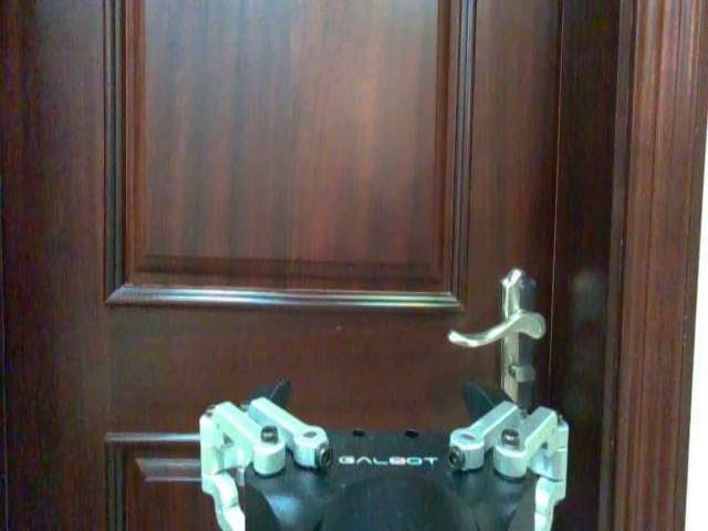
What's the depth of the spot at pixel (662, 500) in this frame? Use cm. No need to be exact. About 36 centimetres from the camera.
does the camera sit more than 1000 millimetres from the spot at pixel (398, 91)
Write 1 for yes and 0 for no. 0
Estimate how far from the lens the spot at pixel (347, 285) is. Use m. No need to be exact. Approximately 0.45 metres.
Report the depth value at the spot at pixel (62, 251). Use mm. Close to 425 millimetres.
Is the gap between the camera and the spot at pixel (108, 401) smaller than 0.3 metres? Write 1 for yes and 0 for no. 0
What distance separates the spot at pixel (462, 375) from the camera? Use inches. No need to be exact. 18 inches from the camera.
